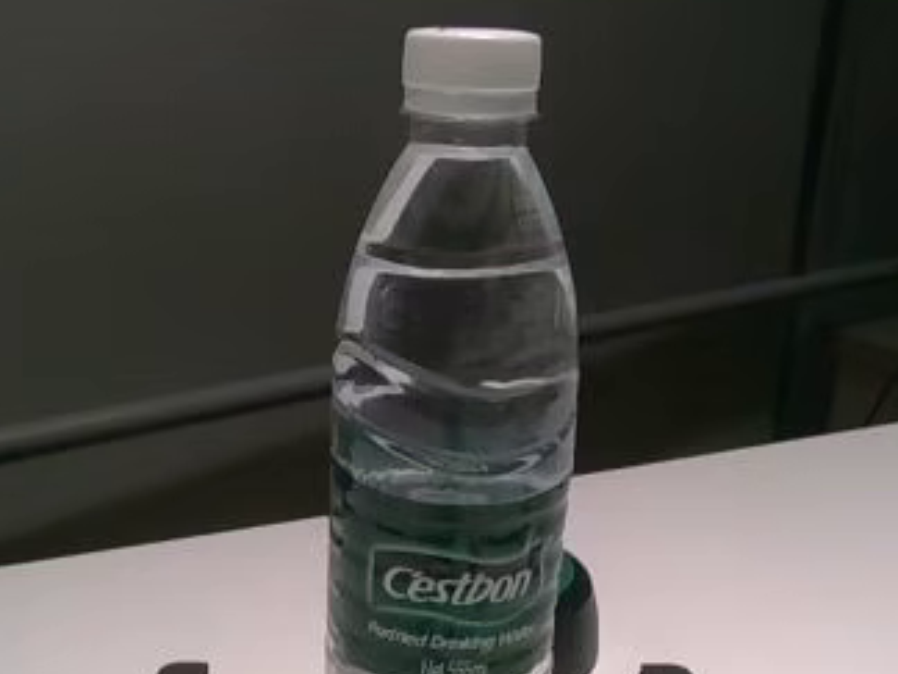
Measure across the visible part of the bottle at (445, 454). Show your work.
Physical size ≈ 6.1 cm
Edge pixels: (335, 449), (573, 461)
Size in the image = √((573 − 335)² + (461 − 449)²) = 238 px
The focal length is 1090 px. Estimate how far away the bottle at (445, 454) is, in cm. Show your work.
Distance = focal length × physical size ÷ size in the image = 1090 × 6.1 ÷ 238 = 27.9 cm
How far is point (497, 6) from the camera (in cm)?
101.8
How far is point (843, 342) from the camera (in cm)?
119.0
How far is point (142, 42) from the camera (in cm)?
84.7
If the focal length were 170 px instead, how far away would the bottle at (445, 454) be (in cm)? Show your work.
Distance = focal length × physical size ÷ size in the image = 170 × 6.1 ÷ 238 = 4.4 cm
